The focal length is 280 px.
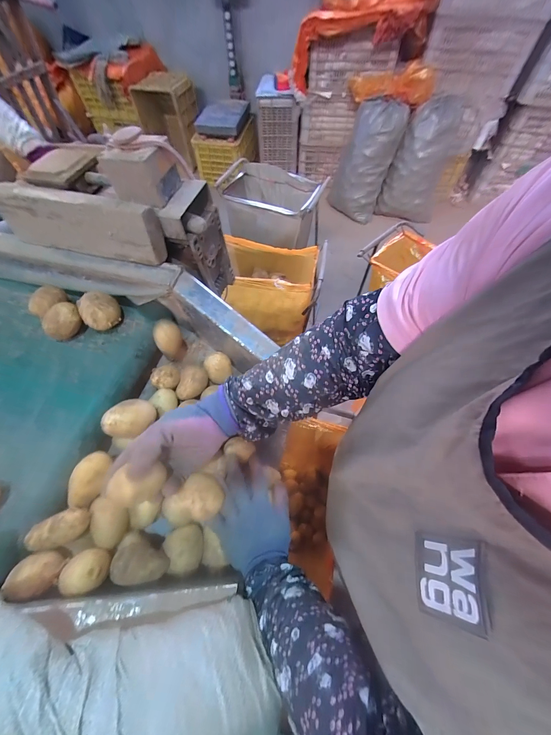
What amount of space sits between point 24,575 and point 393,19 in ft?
7.36

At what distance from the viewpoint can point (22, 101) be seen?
1690 mm

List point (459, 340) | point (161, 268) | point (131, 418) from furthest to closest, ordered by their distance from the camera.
1. point (161, 268)
2. point (131, 418)
3. point (459, 340)

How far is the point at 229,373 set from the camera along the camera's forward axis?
0.51 meters

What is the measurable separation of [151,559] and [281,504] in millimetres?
181

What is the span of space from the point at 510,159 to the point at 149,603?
2.51 metres

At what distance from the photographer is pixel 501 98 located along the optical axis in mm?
1473

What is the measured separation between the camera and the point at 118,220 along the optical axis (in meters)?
0.41

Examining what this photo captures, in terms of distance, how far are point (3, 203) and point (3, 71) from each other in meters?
2.04

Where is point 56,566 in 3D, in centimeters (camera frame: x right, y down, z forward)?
(-24.3, 22.0, 31.0)

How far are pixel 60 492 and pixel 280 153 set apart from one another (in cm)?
266.8

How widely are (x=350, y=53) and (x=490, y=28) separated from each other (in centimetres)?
67.5

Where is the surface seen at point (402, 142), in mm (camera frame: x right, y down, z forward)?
(699, -1237, 1539)

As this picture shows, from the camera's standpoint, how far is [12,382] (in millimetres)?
405

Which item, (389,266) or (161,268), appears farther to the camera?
(389,266)

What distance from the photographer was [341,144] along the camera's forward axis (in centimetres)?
190.1

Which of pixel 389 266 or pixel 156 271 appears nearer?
pixel 156 271

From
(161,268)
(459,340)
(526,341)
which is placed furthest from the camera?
(161,268)

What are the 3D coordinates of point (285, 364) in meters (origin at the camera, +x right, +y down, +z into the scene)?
(0.011, -0.004, 0.326)

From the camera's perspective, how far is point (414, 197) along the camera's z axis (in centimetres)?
174.1

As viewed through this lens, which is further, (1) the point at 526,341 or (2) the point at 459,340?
(2) the point at 459,340

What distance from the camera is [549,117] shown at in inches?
55.96

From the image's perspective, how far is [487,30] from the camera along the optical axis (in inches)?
49.01
